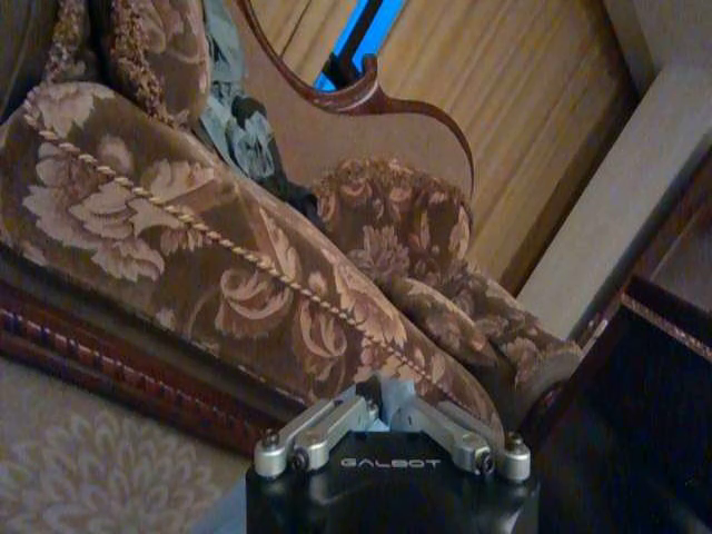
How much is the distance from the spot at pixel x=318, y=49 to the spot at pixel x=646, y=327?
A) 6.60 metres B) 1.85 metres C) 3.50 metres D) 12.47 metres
B) 1.85 metres
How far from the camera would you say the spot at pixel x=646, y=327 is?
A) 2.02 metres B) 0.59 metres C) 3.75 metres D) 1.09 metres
B) 0.59 metres
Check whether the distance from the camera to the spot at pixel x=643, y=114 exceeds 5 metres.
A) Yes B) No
B) No
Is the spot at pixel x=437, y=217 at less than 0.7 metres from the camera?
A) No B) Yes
A) No
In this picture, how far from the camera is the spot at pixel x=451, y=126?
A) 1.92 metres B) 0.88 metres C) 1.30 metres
A) 1.92 metres
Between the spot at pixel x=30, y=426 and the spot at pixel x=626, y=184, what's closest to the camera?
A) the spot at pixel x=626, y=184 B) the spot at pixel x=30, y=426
B) the spot at pixel x=30, y=426
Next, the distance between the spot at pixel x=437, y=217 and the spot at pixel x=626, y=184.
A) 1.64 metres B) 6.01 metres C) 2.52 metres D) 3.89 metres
A) 1.64 metres
